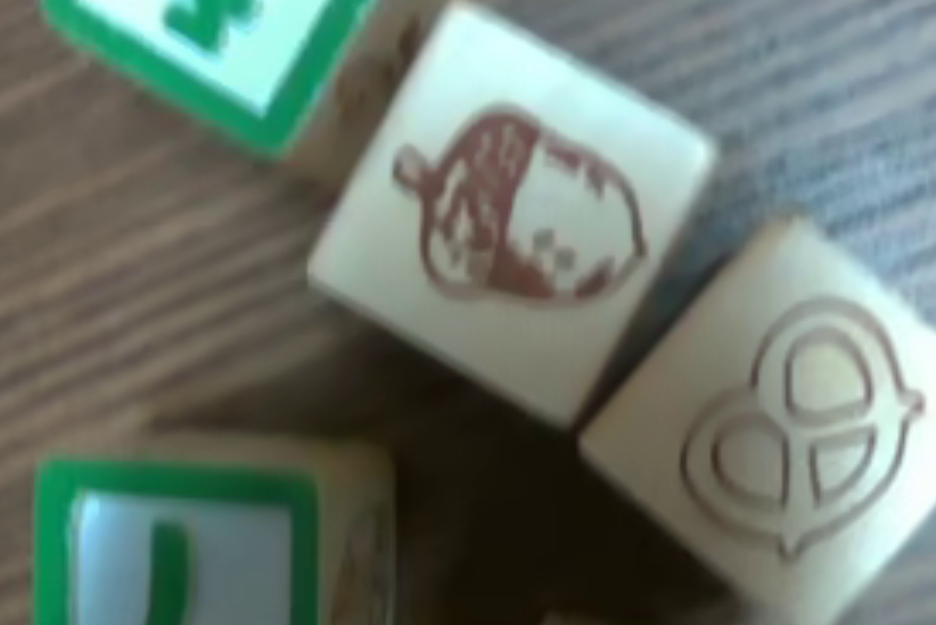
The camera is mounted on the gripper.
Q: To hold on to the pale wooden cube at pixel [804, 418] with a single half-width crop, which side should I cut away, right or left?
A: left
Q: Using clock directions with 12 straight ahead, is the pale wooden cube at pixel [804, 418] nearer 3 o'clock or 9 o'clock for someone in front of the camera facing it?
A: 9 o'clock
